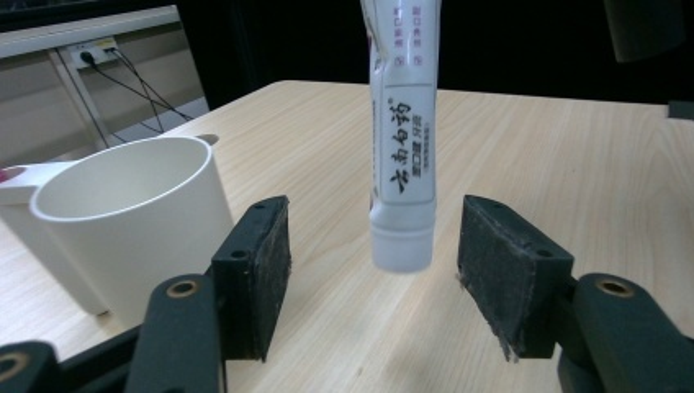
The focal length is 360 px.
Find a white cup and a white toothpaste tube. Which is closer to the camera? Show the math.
White cup: pixel (112, 197), depth ≈ 18.9 cm
White toothpaste tube: pixel (401, 20), depth ≈ 12.2 cm
Compare the depths: 12.2 < 18.9
Closer: white toothpaste tube
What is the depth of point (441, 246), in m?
0.238
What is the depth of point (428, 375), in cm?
16.6
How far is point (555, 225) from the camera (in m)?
0.242
